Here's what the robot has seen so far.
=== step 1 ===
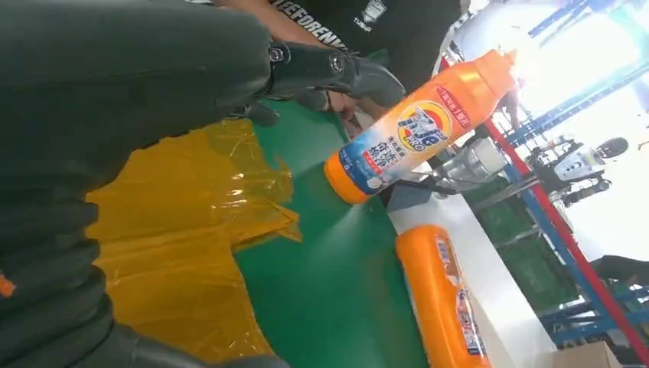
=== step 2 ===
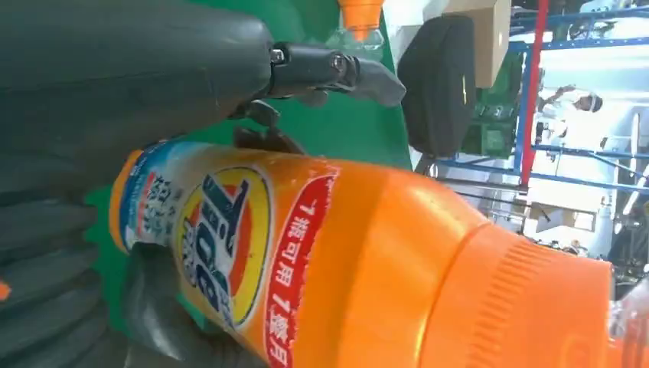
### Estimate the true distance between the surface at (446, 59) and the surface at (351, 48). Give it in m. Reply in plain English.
approx 0.205 m

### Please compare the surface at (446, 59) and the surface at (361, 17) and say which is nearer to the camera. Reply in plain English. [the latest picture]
The closer one is the surface at (361, 17).

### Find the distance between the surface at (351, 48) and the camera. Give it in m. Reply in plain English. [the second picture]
Around 0.475 m.

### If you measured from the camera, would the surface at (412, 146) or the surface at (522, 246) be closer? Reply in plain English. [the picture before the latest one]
The surface at (412, 146), by the look of it.

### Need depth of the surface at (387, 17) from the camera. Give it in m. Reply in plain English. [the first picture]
That's 0.722 m.

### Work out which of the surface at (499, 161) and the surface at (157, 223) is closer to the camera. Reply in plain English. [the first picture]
The surface at (157, 223), by the look of it.

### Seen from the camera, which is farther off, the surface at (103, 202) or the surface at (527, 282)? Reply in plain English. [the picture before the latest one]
Looks like the surface at (527, 282).

